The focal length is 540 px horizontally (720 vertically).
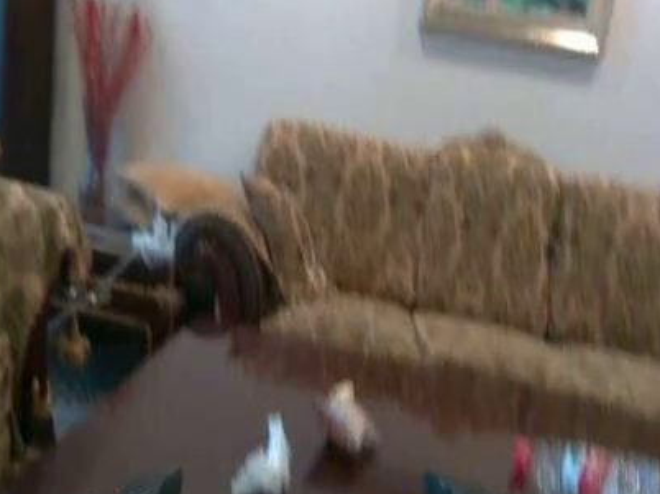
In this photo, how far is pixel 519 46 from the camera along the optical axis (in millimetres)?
2498

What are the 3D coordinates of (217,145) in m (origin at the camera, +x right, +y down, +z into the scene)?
(-0.557, -0.373, 2.610)

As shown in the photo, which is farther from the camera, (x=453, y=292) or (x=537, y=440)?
(x=453, y=292)

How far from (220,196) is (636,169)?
1.808m

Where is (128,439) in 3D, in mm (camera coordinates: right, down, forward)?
(-262, 186, 657)

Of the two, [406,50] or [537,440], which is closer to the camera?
[537,440]

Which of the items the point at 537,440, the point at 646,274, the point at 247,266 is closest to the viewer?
the point at 537,440

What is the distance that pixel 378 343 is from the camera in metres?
1.676

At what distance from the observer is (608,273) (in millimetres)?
2176

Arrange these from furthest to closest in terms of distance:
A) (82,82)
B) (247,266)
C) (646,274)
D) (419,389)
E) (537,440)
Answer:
(82,82) → (646,274) → (247,266) → (419,389) → (537,440)

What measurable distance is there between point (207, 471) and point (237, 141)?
6.840 feet

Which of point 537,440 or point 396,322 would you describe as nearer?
point 537,440

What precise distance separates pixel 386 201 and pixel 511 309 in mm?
593

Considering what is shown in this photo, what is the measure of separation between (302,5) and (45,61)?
128.4 centimetres

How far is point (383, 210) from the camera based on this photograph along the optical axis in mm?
2259

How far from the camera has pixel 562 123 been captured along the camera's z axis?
2498mm

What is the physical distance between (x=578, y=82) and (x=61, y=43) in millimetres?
2464

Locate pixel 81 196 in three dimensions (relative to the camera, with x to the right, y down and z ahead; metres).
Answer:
(-1.176, -0.183, 2.432)

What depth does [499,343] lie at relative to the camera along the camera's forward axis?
1.855 metres

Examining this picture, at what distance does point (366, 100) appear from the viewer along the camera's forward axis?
8.372ft

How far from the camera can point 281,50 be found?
8.421 ft

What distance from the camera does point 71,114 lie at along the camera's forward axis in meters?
2.680

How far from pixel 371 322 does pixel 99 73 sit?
5.275 ft
